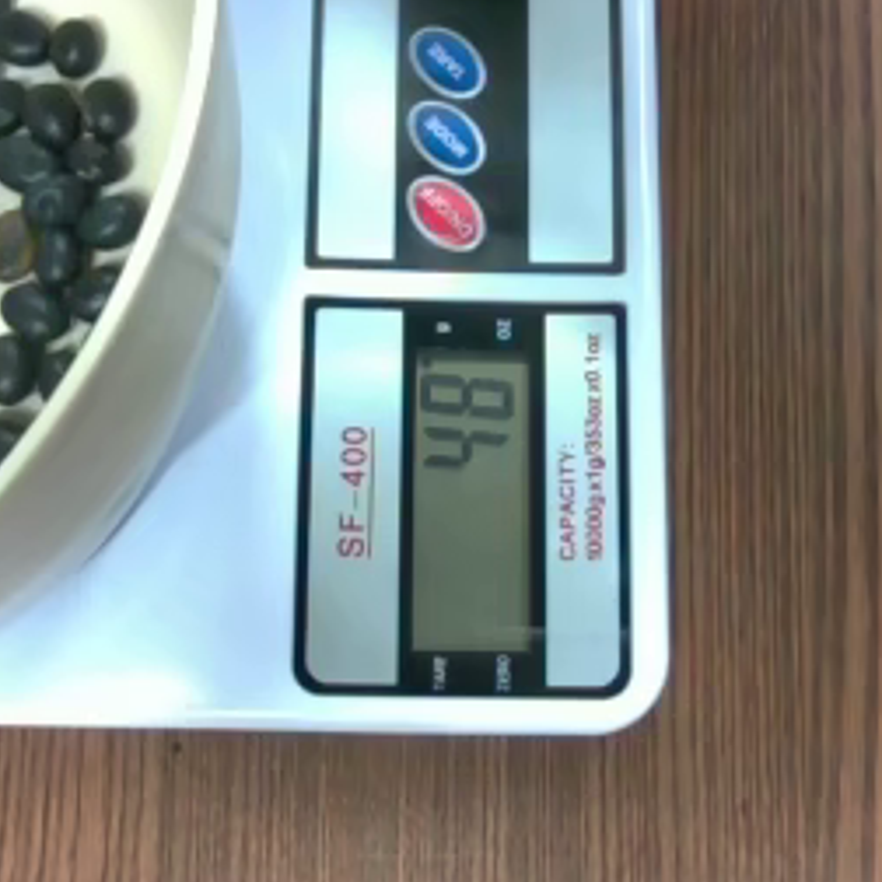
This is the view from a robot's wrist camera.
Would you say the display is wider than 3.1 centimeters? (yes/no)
No
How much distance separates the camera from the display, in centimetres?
20 centimeters
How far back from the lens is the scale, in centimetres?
19 centimeters
